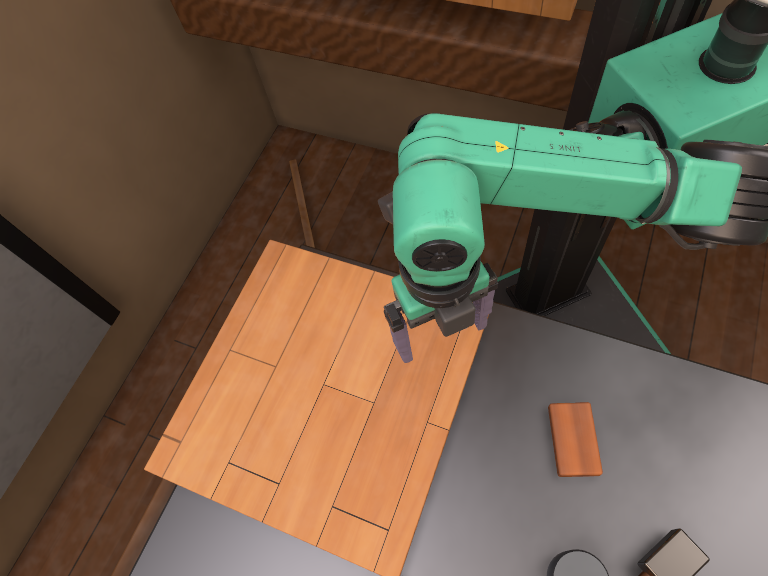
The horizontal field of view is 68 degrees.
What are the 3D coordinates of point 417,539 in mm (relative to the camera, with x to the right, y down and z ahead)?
(54, 406, 911)

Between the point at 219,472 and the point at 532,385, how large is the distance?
0.569 metres

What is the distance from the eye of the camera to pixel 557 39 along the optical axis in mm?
1250

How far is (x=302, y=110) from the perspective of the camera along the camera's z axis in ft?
7.355

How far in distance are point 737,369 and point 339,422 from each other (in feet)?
4.520

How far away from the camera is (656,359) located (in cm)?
100.5

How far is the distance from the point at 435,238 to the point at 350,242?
1700mm

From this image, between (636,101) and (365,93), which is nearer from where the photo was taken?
(636,101)

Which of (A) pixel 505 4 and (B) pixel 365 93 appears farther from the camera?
(B) pixel 365 93

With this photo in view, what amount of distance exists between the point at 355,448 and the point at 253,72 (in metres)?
1.631

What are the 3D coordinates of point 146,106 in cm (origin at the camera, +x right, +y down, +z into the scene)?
(-69.6, -53.2, 165.3)

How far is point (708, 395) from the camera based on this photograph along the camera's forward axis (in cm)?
96.8

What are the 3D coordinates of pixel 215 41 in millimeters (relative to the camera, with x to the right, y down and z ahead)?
(-554, -811, 1857)

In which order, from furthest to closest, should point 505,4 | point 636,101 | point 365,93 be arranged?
point 365,93
point 505,4
point 636,101

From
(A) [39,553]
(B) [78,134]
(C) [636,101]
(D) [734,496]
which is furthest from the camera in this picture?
(A) [39,553]

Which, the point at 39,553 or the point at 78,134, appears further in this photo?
the point at 39,553

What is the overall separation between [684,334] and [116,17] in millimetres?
1888

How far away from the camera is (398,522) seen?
2.987ft

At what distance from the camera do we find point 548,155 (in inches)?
17.56

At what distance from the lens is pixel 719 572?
0.849 meters

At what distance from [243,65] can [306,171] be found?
448 mm

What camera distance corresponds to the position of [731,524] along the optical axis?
34.48 inches

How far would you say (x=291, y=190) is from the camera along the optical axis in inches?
87.42
